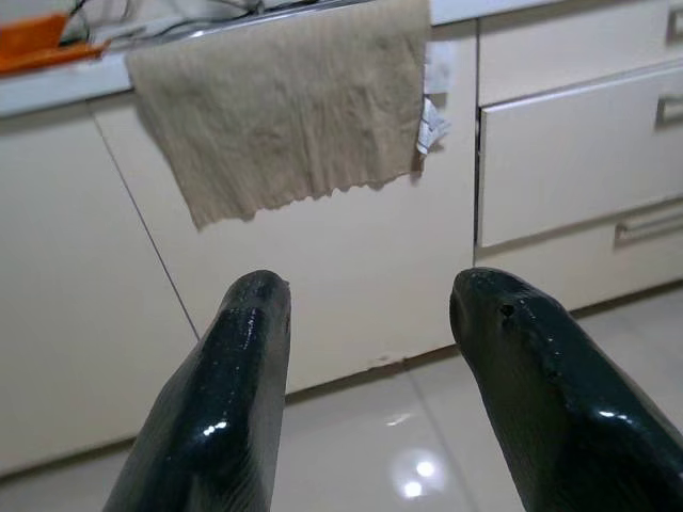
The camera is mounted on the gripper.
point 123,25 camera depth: 100.3 cm.
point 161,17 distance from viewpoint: 101.1 cm.
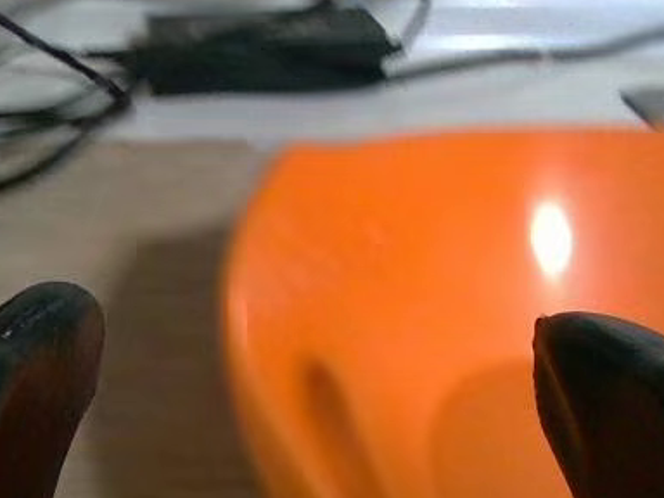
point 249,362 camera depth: 12.9 cm.
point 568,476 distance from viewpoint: 9.6 cm.
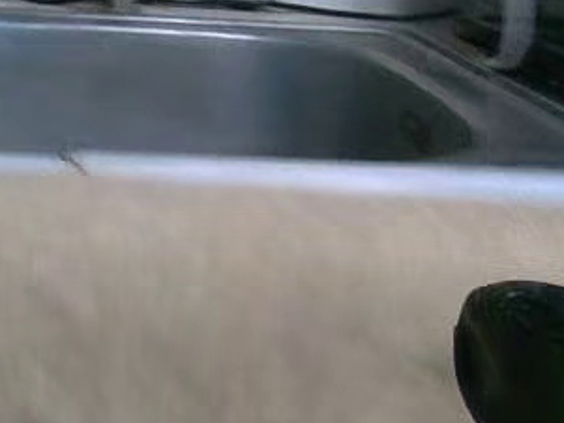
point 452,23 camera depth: 76.1 cm.
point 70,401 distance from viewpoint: 25.9 cm.
